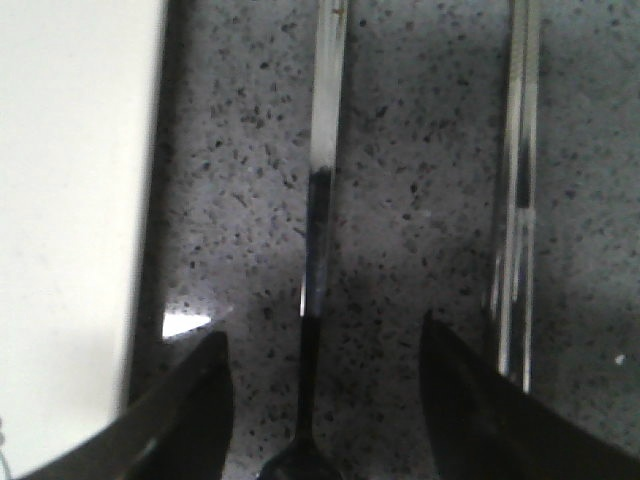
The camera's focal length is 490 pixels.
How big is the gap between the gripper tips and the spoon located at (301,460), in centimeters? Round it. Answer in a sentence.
The spoon located at (301,460) lies roughly 3 cm from the fingertips.

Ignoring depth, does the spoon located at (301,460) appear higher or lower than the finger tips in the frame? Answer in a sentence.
The spoon located at (301,460) is lower in the frame.

